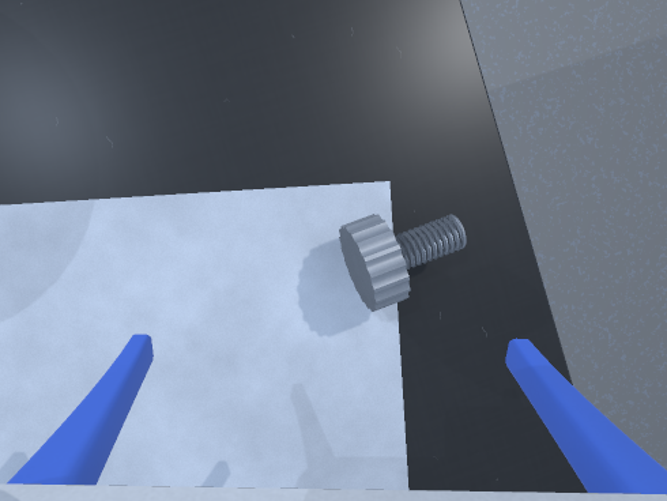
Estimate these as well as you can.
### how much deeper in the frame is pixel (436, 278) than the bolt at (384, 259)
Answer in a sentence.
Along the optical axis, pixel (436, 278) is offset behind the bolt at (384, 259) by 5.4 centimeters.

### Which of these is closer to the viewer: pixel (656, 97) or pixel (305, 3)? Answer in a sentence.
When pixel (656, 97) and pixel (305, 3) are compared by distance to the camera, the closer is pixel (305, 3).

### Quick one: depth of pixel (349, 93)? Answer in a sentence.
The depth of pixel (349, 93) is 30.3 centimeters.

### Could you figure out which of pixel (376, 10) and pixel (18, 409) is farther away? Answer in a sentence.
Looking at pixel (376, 10) and pixel (18, 409), the one further back is pixel (376, 10).

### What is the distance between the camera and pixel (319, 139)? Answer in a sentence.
Pixel (319, 139) lies at roughly 30.0 centimeters from the camera.

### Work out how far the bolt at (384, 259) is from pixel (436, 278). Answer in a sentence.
Measured point to point, the bolt at (384, 259) and pixel (436, 278) are 6.6 centimeters apart.

